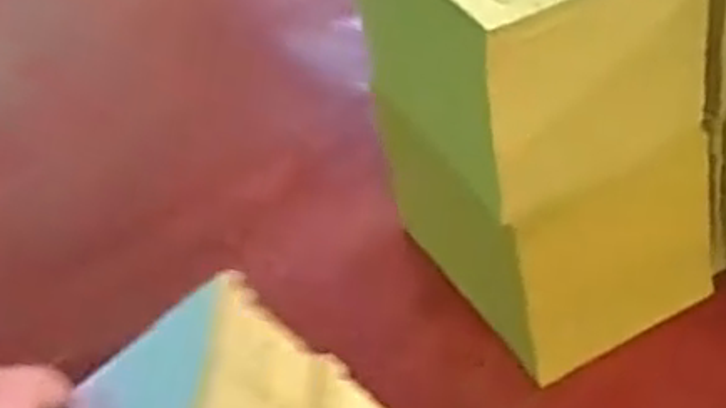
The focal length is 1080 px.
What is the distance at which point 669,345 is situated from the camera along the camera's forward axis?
562 mm

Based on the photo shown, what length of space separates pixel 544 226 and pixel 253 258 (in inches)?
9.09

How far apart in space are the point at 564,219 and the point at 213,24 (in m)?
0.472

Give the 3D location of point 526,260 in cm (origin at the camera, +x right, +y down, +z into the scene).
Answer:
(7.8, 2.7, 51.3)

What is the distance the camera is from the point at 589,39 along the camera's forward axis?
45.4cm

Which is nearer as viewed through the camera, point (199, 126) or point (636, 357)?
point (636, 357)

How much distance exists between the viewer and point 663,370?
0.551 m

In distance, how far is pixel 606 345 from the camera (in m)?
0.564

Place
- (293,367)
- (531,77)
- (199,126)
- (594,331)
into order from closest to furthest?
(293,367), (531,77), (594,331), (199,126)

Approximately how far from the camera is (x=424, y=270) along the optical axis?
0.639m

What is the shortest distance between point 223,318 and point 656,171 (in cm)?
27.5

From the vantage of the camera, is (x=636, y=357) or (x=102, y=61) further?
(x=102, y=61)

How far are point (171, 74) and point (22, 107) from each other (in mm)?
110

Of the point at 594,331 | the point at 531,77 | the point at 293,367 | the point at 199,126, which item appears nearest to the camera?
the point at 293,367

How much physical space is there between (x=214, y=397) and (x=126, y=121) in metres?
0.563

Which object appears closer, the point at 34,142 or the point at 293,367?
the point at 293,367

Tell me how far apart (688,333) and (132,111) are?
459 millimetres

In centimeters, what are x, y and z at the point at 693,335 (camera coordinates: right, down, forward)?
(17.7, 7.1, 56.2)

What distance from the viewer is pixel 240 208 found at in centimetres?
73.0

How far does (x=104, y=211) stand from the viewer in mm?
760

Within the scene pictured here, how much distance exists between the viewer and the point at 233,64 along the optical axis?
855 mm

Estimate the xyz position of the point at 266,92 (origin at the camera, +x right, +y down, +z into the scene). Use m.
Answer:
(-0.069, -0.083, 0.820)

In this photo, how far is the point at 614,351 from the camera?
567 mm
